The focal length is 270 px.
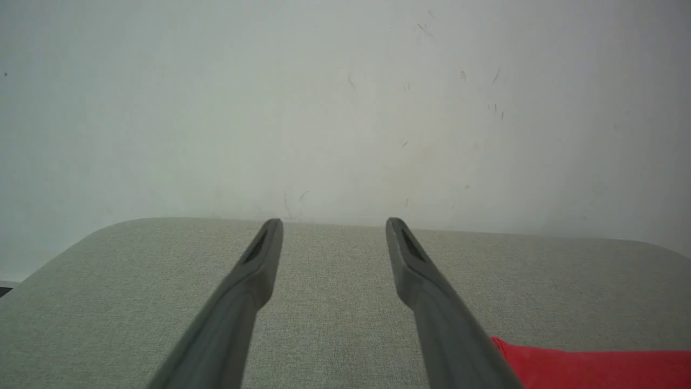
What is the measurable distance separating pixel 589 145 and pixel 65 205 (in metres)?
1.167

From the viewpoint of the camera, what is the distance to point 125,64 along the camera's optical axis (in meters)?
0.460

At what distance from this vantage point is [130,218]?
23.67 inches

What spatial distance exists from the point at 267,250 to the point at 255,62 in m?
0.470

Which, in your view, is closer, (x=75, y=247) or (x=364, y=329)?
(x=364, y=329)

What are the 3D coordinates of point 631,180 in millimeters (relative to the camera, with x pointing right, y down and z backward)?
(670, -17, -577)

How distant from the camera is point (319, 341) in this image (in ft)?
0.766

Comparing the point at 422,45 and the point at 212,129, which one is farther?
the point at 212,129

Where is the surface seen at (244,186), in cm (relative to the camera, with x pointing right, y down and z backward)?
(-21.1, -0.4, -57.2)

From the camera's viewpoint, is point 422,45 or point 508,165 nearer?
point 422,45

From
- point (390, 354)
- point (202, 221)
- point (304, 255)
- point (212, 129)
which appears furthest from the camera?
point (212, 129)

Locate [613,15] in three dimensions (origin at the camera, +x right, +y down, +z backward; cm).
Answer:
(48.2, -30.6, -43.3)

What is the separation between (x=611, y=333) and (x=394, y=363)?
0.231 metres

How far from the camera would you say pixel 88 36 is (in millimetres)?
438

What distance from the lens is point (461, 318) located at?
6.0 cm

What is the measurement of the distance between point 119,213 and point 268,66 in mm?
484

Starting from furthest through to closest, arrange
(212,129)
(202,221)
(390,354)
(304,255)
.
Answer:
(212,129) → (202,221) → (304,255) → (390,354)

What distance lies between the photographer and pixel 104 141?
1.713ft

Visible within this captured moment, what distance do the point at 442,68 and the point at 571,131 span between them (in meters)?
0.311

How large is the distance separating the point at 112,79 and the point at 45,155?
25.1cm

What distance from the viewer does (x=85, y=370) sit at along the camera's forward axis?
0.646 feet

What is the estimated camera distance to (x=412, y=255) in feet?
0.256

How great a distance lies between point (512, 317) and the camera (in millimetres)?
266
